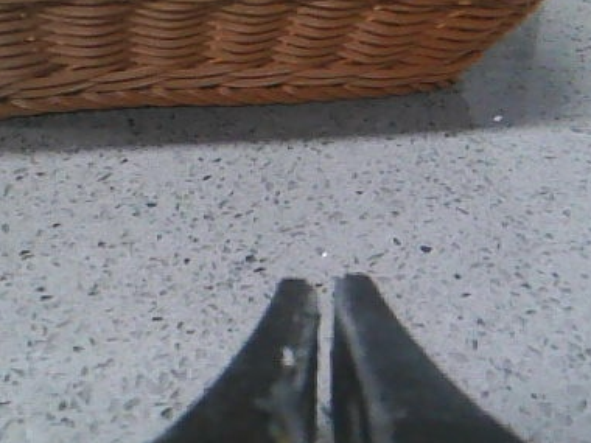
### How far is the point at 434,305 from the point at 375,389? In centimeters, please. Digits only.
10.3

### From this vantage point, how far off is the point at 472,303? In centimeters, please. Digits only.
18.2

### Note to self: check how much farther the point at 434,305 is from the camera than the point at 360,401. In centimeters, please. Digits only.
9.8

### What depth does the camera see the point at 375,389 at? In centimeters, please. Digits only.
8.1

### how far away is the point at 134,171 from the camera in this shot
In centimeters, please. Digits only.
21.7

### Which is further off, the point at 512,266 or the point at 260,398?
point at 512,266

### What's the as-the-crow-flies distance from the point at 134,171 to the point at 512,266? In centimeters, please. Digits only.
10.6

